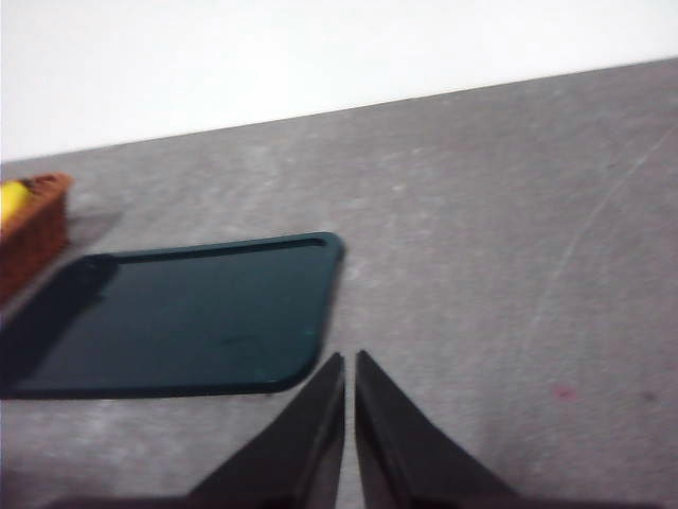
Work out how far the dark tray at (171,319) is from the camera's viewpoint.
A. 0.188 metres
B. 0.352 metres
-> B
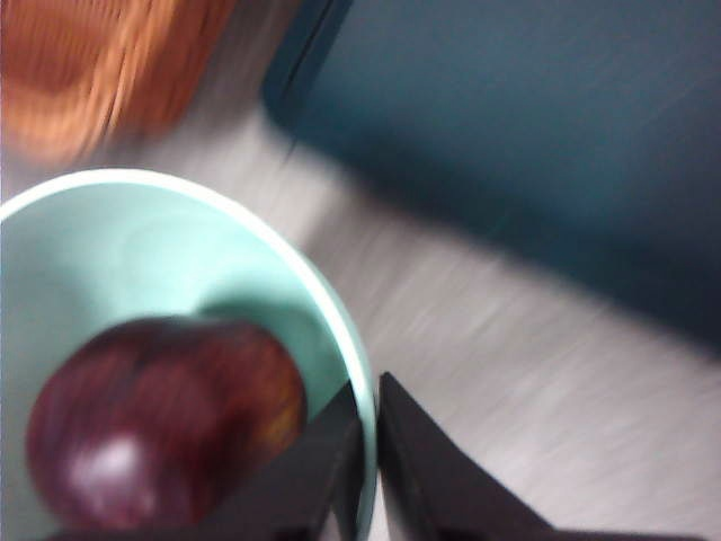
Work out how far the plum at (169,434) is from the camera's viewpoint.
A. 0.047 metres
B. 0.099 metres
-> B
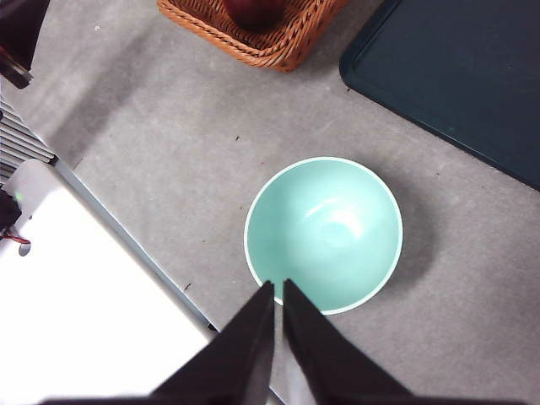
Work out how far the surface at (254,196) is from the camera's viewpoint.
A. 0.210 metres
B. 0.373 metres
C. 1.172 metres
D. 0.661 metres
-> B
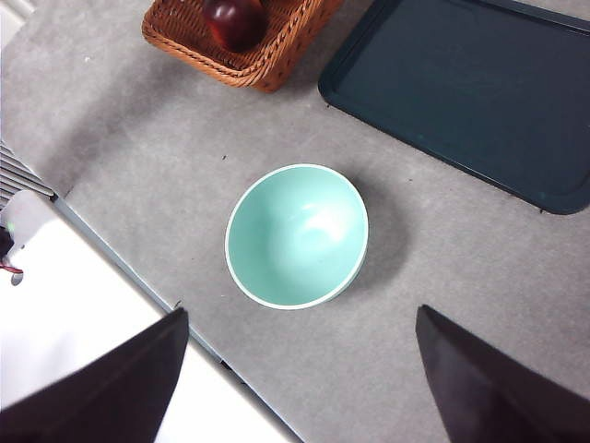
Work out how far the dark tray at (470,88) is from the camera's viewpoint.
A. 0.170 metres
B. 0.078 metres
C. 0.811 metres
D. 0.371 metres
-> D
